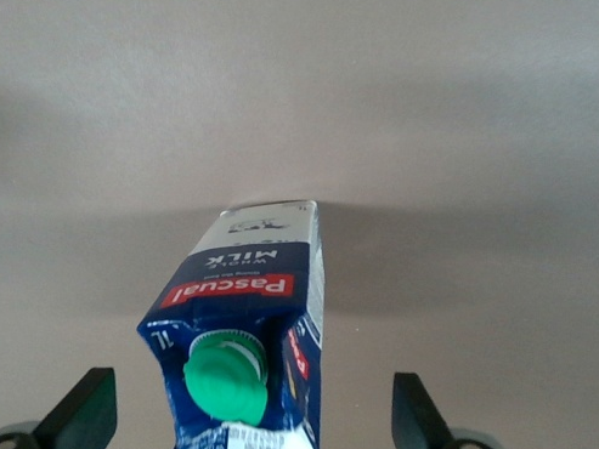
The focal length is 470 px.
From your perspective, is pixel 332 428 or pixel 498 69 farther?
pixel 332 428

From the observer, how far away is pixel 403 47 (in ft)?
1.100

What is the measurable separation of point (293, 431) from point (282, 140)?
0.732ft

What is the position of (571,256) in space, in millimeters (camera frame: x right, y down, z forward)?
(214, 25, 375)

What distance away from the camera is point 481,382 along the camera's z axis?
40.7 cm

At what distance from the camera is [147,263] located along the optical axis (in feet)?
1.261

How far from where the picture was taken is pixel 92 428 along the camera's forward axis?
132mm

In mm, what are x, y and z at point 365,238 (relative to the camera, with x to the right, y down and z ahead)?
(51, 11, 374)

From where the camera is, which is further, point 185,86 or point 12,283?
point 12,283

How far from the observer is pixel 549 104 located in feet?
1.129

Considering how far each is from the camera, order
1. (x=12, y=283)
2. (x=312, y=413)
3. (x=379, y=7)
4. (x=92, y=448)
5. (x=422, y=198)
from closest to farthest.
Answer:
(x=92, y=448)
(x=312, y=413)
(x=379, y=7)
(x=422, y=198)
(x=12, y=283)

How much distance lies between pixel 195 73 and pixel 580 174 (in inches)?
11.69

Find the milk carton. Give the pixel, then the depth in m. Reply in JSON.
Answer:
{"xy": [246, 342], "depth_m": 0.181}

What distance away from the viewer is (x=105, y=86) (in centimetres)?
34.6

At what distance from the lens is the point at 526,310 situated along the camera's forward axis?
388 mm

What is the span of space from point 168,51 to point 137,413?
31.5 centimetres

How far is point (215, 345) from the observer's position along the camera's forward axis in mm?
179

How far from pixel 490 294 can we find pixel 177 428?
28.2 cm
